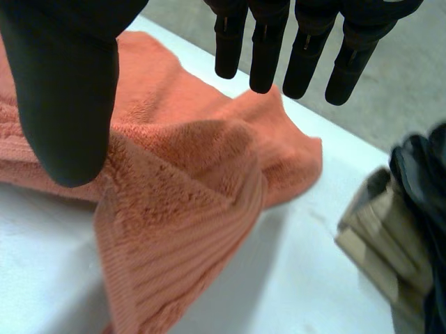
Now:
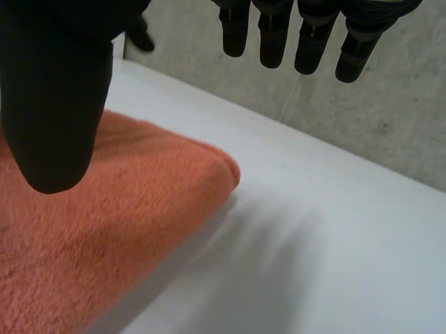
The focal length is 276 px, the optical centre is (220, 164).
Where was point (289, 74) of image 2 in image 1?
out of view
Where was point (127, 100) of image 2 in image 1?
out of view
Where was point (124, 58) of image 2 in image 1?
out of view
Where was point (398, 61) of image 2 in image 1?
out of view
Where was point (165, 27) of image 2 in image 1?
out of view
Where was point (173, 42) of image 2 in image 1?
out of view
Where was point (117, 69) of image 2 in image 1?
out of view
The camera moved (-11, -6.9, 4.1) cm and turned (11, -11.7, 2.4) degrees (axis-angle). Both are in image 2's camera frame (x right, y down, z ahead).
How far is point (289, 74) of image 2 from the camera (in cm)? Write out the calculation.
Same point in image 1: out of view, so can't triangulate
Depth: about 62.7 cm
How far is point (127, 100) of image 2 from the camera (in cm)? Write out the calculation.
Same point in image 1: out of view, so can't triangulate
Depth: about 49.0 cm
